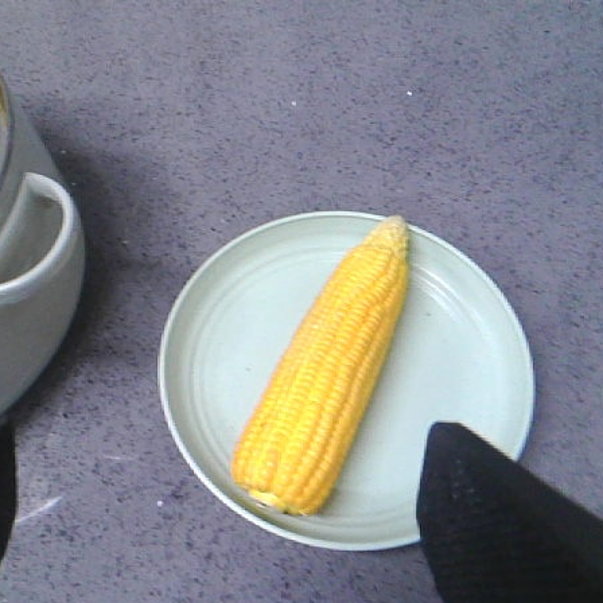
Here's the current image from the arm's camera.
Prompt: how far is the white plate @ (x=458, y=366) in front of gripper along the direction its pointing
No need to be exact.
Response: 0.23 meters

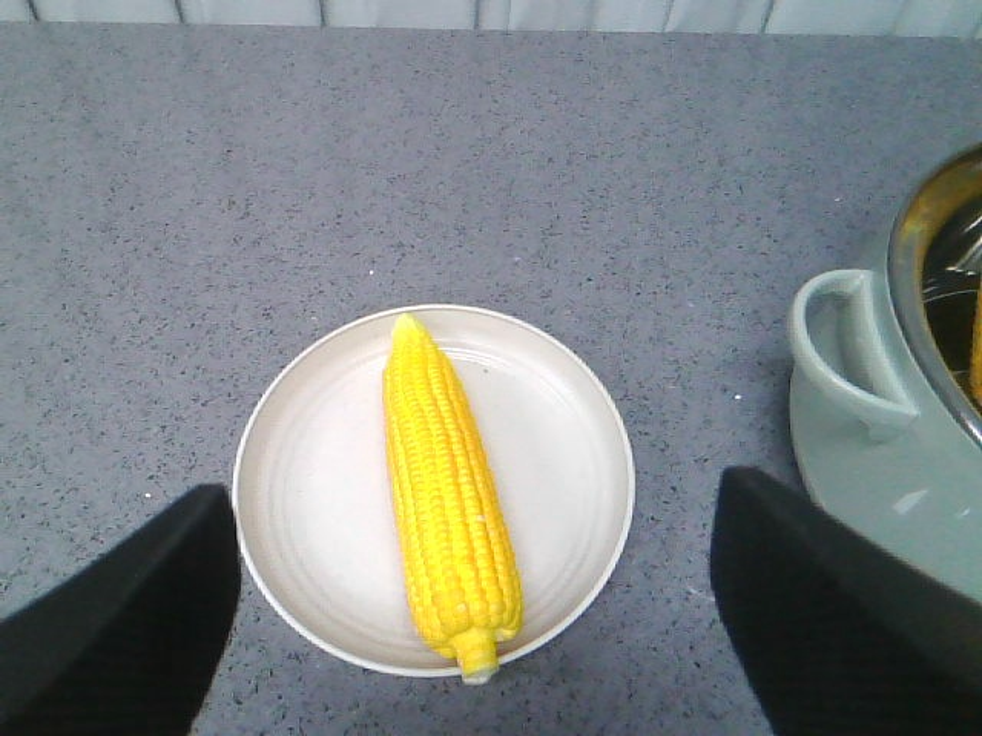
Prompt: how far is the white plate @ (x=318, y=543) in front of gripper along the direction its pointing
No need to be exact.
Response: 0.21 meters

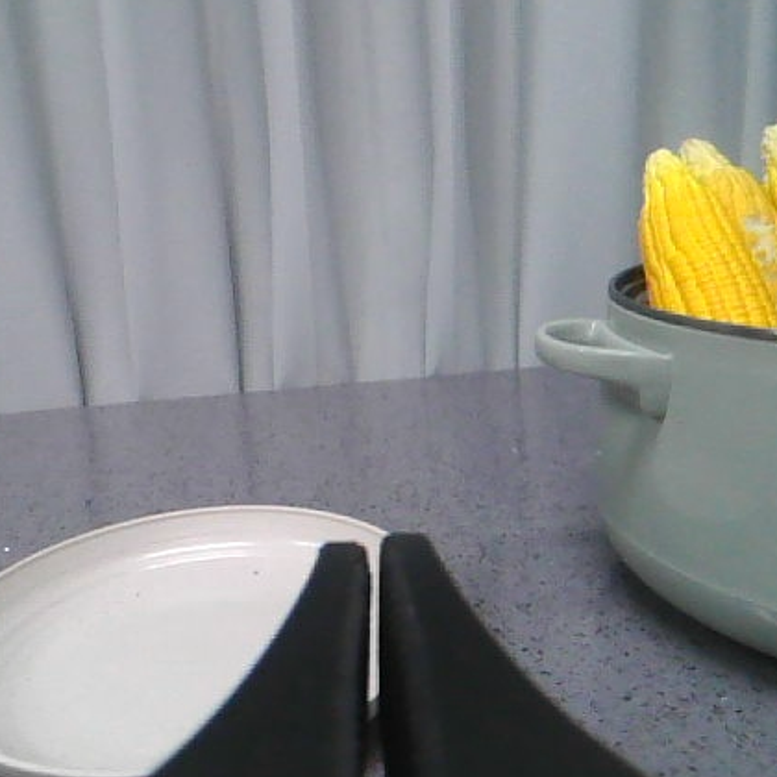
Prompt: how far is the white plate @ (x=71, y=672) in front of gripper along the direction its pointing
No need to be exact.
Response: 0.20 meters

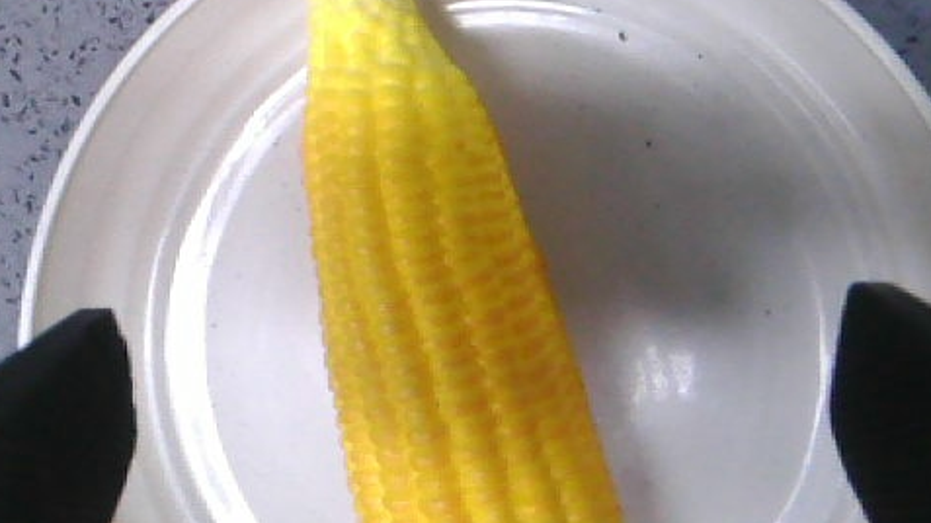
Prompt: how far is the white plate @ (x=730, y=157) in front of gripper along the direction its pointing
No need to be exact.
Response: 0.09 meters

